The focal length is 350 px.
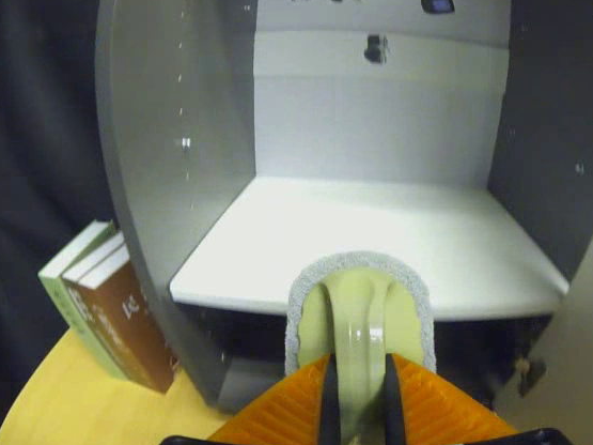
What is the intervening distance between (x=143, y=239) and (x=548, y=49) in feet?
1.449

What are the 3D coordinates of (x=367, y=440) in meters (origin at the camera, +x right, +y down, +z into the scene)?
(0.024, 0.103, 0.116)

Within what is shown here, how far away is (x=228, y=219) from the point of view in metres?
0.390

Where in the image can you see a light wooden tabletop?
[86, 436]

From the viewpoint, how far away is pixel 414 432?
8.3 cm

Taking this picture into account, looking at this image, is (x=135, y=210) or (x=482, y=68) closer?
(x=135, y=210)

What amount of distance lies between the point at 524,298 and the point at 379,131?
312 mm

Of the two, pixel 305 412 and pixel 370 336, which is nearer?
pixel 305 412

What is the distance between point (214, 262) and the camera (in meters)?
0.314

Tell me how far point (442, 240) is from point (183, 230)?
0.251 meters

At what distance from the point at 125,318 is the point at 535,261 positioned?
1.547 ft

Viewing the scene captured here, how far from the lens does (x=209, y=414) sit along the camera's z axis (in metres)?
0.413

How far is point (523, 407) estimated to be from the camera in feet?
0.903

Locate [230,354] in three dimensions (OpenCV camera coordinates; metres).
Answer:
(-0.090, 0.189, 0.411)

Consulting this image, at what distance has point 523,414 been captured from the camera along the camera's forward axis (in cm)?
27.1

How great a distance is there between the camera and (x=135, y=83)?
0.708 feet

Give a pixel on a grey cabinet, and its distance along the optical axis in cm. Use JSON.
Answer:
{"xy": [171, 139], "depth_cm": 27.8}

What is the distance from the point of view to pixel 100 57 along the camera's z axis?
18.4 centimetres

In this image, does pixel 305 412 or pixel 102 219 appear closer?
pixel 305 412
